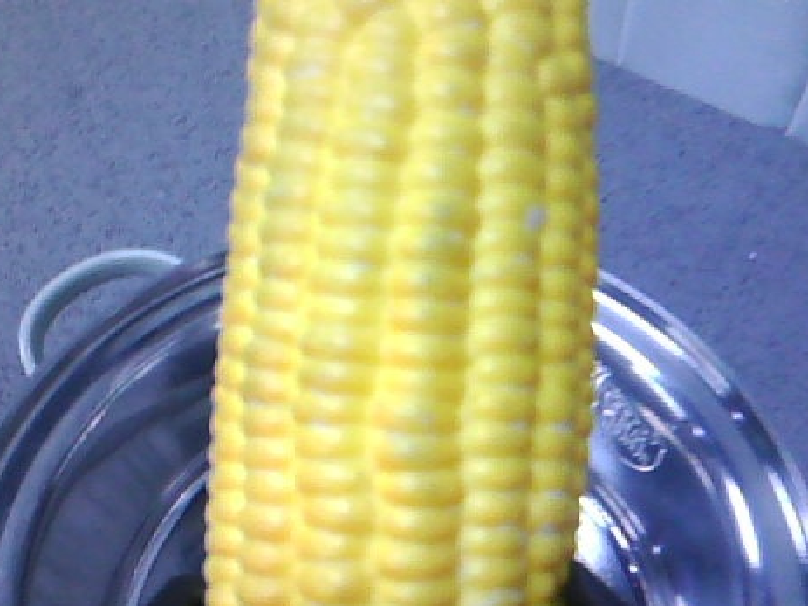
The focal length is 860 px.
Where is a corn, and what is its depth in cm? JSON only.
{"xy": [404, 418], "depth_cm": 8.5}
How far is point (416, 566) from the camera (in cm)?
8.5
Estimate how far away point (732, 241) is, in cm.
46.7
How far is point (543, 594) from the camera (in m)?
0.093
